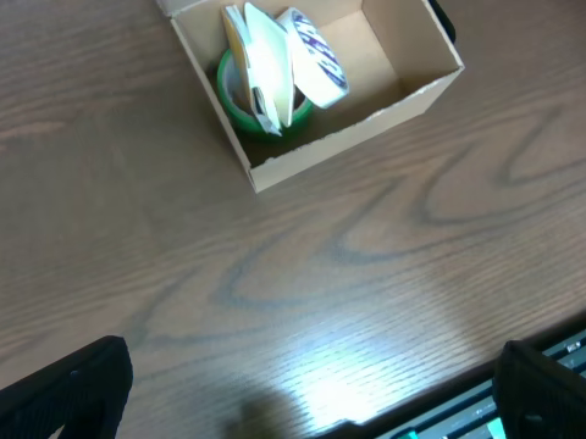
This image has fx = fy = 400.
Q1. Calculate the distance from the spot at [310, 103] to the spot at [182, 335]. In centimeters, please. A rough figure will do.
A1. 25 cm

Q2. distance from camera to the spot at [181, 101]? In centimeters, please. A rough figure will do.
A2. Estimated at 40 cm.

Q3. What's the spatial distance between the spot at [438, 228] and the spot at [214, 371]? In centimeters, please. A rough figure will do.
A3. roughly 26 cm

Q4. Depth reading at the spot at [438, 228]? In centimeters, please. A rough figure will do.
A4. Roughly 39 cm.

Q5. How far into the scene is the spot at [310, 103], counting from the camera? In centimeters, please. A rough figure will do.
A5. I'd estimate 35 cm.

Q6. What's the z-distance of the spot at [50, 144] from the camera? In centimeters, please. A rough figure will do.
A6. The spot at [50, 144] sits about 39 cm away.

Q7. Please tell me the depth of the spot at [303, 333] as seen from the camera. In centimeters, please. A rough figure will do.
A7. The spot at [303, 333] sits about 38 cm away.

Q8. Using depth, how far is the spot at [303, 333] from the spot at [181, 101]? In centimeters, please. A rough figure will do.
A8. I'd say 26 cm.

